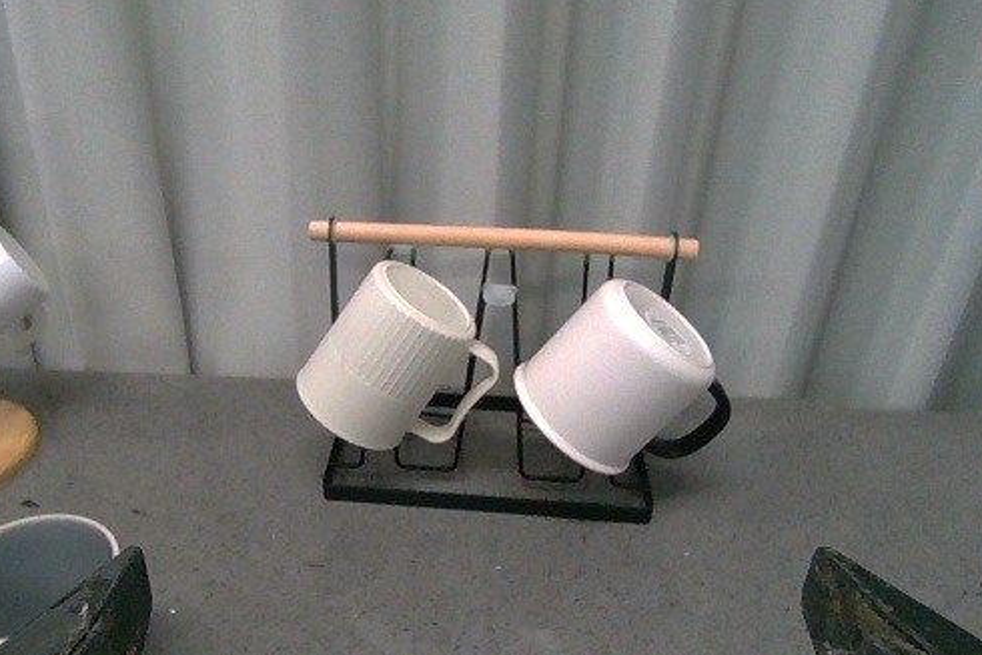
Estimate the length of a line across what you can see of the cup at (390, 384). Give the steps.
True size ≈ 11.3 cm
Edges: (349, 442), (453, 298)
Apparent size = sqrt((453 - 349)^2 + (442 - 298)^2) = 178 px
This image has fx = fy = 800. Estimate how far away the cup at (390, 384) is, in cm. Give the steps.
Depth = focal length * true size / apparent size = 800 * 11.3 / 178 = 50.8 cm
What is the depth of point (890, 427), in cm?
64.3
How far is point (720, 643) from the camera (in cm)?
44.7
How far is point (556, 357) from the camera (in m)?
0.48
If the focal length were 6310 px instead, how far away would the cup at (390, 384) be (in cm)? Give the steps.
Depth = focal length * true size / apparent size = 6310 * 11.3 / 178 = 400.6 cm
